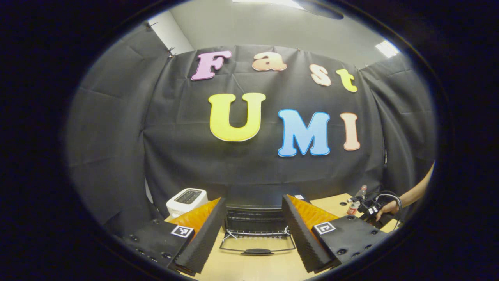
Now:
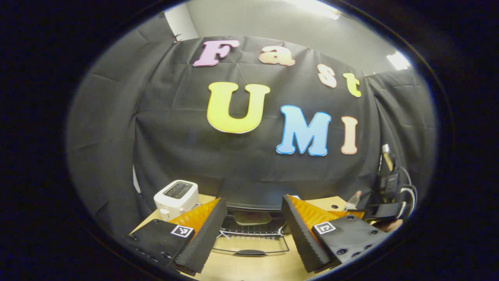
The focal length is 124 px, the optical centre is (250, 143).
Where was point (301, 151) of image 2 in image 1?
[303, 152]
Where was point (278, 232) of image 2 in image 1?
[284, 231]
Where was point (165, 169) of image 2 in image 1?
[175, 180]
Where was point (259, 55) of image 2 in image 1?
[251, 63]
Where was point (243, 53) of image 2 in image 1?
[236, 63]
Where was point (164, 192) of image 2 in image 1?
[175, 199]
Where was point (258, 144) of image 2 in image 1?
[260, 149]
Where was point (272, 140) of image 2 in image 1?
[273, 144]
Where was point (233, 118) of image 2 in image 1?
[234, 127]
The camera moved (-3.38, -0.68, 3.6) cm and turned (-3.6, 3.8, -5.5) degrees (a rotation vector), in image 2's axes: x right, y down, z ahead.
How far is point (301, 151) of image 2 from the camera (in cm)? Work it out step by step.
In image 1: (303, 152)
Lens distortion: small
Corrected for the turn = (303, 152) rotated by (3.6, -3.8, 5.5) degrees = (293, 149)
Shift in x = 293 - 301 = -8 px, too small to triangulate
Depth: about 69.8 cm
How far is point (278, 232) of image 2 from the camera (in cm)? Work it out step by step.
In image 1: (284, 231)
Lens distortion: too large to triangulate
Depth: about 36.2 cm
